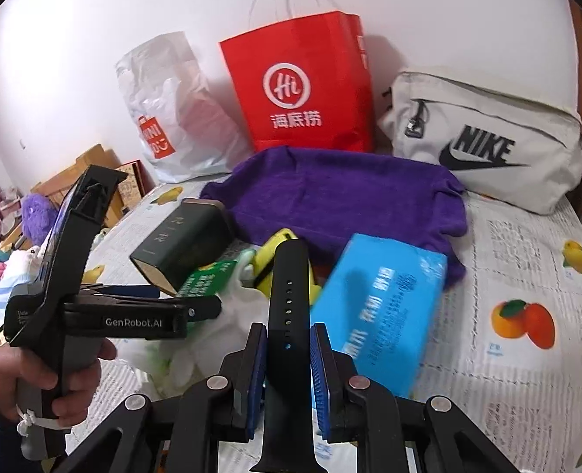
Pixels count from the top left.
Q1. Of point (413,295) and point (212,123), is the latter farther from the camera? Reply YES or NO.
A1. YES

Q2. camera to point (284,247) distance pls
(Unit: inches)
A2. 6.4 in

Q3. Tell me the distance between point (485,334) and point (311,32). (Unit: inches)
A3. 17.5 in

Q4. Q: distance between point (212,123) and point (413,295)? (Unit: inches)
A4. 18.6 in

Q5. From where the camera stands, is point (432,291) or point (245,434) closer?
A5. Point (245,434)

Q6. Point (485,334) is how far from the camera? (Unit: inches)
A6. 7.2 in

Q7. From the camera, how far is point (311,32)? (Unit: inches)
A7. 12.8 in

